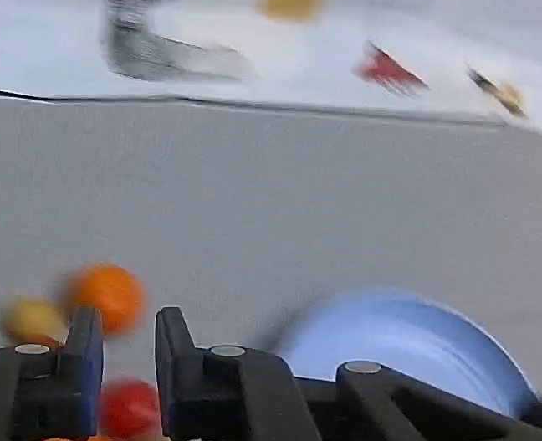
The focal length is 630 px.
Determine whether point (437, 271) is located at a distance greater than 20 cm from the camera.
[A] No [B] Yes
B

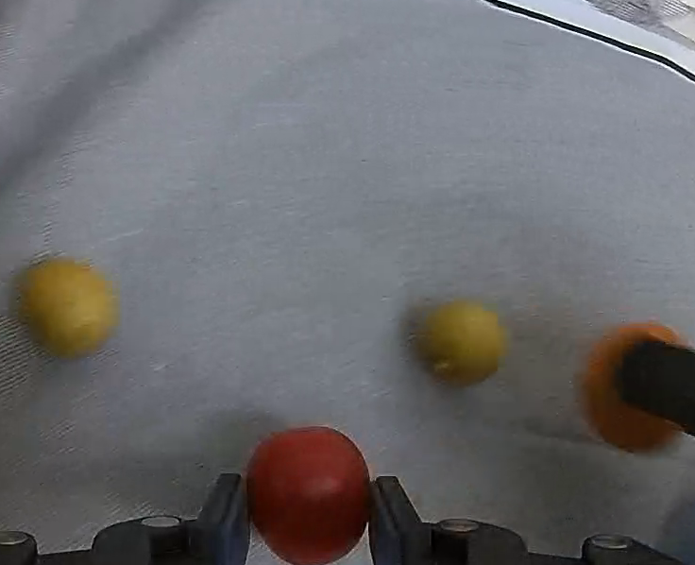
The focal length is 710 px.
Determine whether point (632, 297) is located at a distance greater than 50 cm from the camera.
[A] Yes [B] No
B

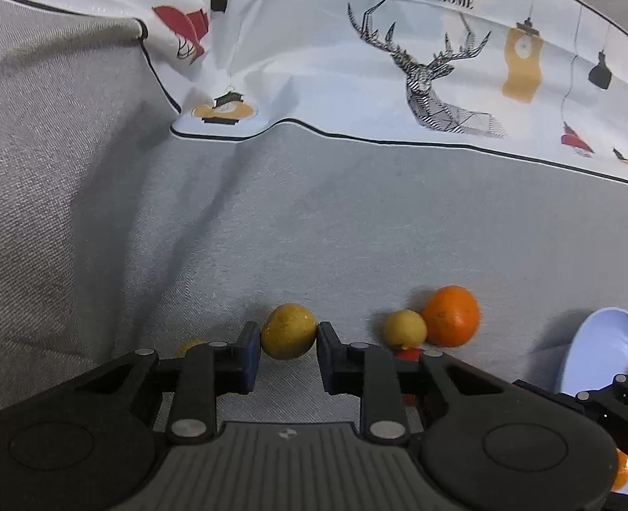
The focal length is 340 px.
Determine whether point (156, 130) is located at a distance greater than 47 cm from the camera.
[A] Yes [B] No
B

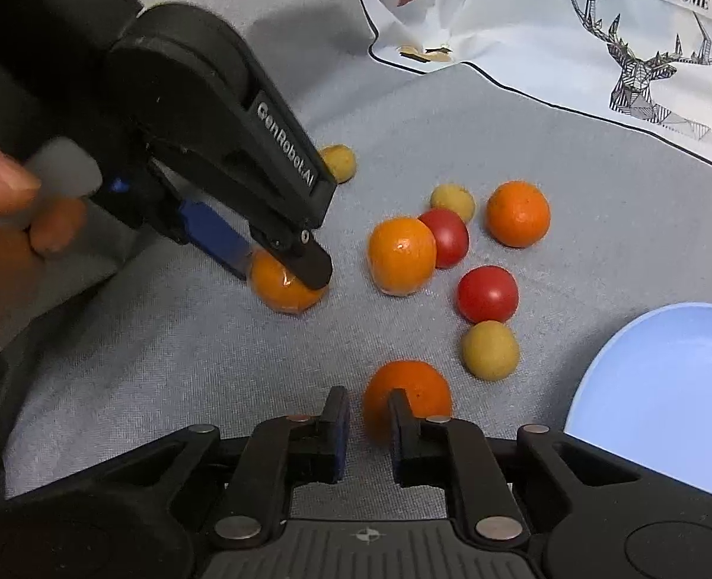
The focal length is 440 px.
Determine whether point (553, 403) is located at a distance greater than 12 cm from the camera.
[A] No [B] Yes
B

